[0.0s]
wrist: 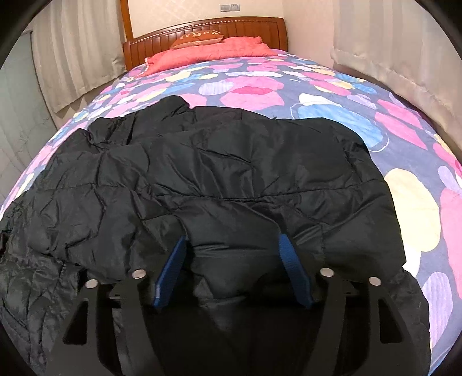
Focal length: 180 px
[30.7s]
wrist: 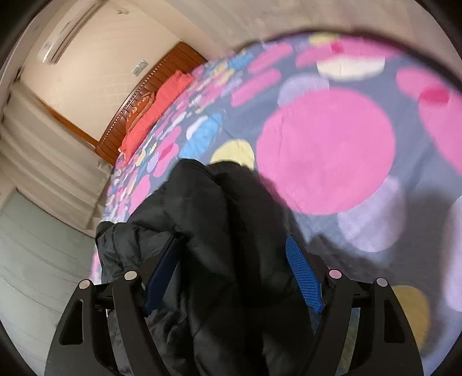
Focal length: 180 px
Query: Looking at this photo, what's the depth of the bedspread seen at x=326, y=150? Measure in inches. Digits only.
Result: 5.9
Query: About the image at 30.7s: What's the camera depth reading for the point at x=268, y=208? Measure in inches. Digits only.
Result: 6.0
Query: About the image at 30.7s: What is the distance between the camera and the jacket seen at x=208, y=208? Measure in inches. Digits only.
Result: 5.4
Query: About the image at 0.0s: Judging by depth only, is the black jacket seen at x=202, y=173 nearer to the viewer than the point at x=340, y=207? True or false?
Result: False
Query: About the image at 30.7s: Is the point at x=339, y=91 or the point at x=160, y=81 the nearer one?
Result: point at x=339, y=91
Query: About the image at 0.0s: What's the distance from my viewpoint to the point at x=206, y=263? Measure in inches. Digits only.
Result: 3.9
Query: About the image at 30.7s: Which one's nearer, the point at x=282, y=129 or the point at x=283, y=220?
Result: point at x=283, y=220
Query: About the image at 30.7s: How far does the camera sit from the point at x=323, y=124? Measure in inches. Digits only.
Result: 6.4
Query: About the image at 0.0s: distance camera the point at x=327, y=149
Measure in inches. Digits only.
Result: 5.4
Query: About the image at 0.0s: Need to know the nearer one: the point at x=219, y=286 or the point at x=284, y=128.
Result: point at x=219, y=286
